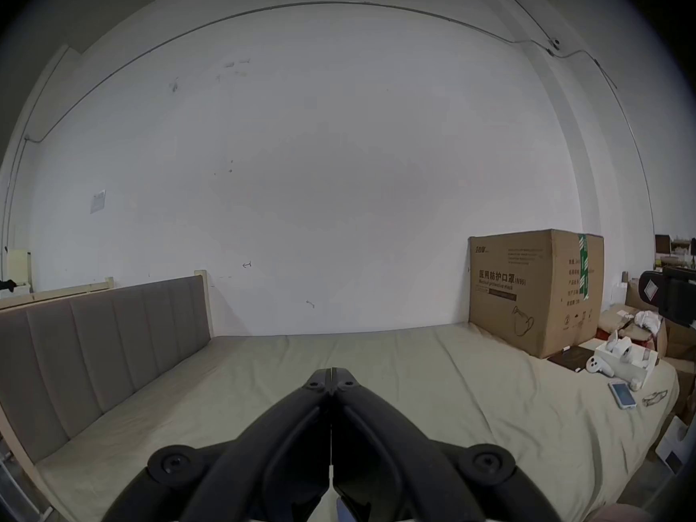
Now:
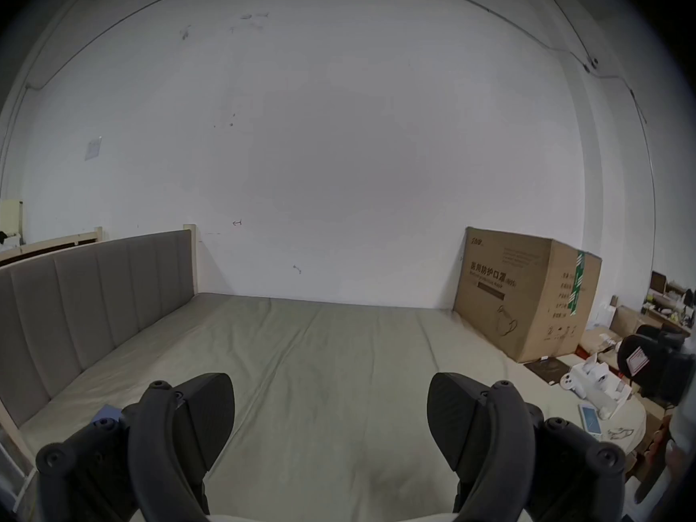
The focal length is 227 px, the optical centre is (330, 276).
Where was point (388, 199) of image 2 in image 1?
[389, 223]
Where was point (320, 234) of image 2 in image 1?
[329, 267]
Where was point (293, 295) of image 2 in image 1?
[309, 329]
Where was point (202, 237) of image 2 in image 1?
[213, 281]
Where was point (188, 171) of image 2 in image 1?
[193, 218]
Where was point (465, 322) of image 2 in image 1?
[483, 330]
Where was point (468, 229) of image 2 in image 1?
[470, 239]
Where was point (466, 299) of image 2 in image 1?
[480, 308]
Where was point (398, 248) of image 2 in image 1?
[405, 269]
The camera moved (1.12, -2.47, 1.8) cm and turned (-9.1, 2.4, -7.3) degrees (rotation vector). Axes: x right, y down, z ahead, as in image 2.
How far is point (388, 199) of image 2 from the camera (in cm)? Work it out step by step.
Match in image 1: (389, 223)
Lens distortion: small
Corrected for the turn = (389, 223) rotated by (9.1, -2.4, 7.3) degrees = (390, 192)
Disparity in y = 192 - 199 = -7 px, too small to triangulate
Depth ≈ 109.7 cm
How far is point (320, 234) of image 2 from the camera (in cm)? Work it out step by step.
Match in image 1: (329, 267)
Lens distortion: small
Corrected for the turn = (329, 267) rotated by (9.1, -2.4, 7.3) degrees = (323, 230)
Disparity in y = 230 - 234 = -4 px, too small to triangulate
Depth ≈ 113.6 cm
